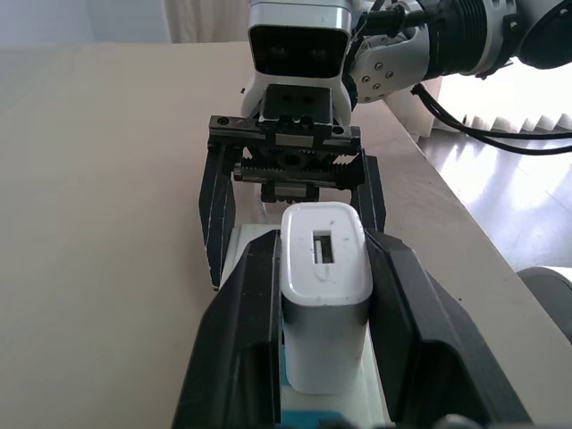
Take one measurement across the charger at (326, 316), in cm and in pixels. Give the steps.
Real size ~ 6.0 cm
Opposite edges: (326, 202), (326, 394)
Apparent size = 394 - 202 = 192 px
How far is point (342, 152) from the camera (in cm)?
18.6
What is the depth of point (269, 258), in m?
0.08
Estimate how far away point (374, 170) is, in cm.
17.9
